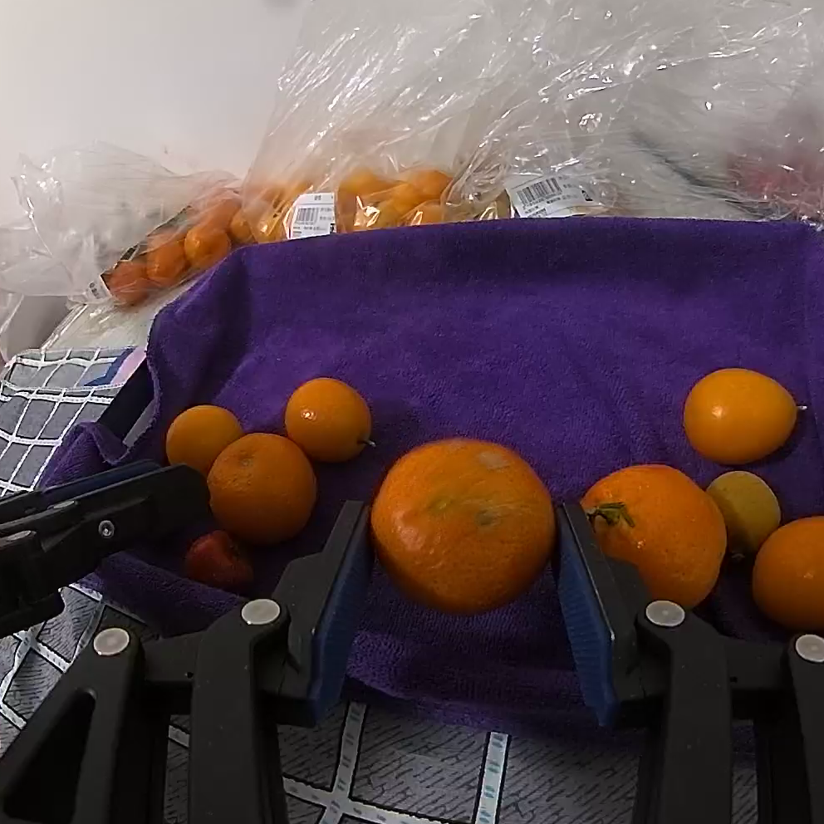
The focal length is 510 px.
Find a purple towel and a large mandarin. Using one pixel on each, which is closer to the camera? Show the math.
Purple towel: at (537, 337), depth ≈ 22.5 cm
Large mandarin: at (463, 524), depth ≈ 9.9 cm
Depths: 9.9 < 22.5
Closer: large mandarin
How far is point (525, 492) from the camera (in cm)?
10.7
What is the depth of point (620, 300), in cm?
23.0
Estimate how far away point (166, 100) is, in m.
0.372
